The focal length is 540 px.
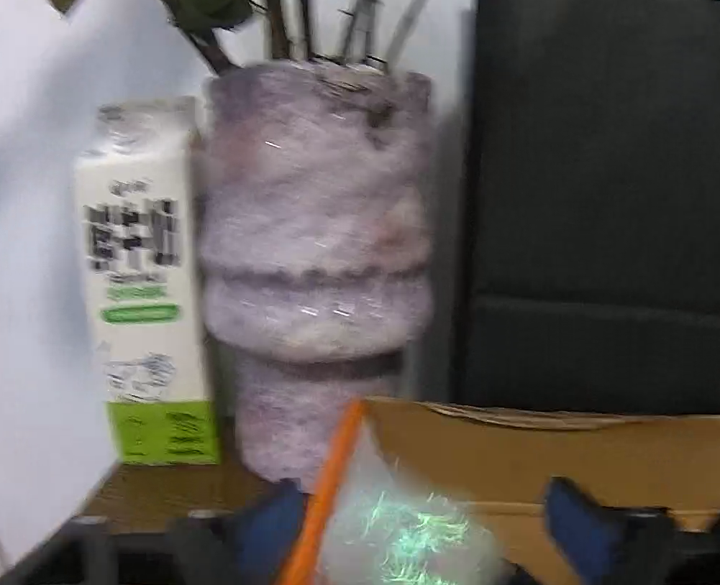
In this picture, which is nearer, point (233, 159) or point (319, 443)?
point (233, 159)

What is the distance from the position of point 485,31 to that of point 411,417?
206mm

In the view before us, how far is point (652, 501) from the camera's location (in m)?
0.270

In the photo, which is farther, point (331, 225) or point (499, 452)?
point (499, 452)

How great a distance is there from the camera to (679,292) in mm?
254

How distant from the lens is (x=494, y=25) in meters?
0.239

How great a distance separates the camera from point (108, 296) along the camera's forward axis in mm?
302

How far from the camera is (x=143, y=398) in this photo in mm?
321

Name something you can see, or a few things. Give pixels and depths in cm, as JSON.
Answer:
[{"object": "open cardboard box", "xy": [610, 440], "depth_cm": 26.3}]

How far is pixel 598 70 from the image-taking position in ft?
0.776

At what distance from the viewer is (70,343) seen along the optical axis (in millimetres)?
441

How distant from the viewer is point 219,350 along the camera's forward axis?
346mm

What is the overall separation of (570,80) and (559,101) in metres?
0.013

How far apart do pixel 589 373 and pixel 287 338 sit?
0.528 feet

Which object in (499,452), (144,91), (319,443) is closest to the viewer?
(499,452)

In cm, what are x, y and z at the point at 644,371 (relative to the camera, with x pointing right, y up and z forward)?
(15.7, -4.1, 26.5)

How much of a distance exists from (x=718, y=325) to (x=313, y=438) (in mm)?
241

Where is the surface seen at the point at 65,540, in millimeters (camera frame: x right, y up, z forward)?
(-56, -43, 81)
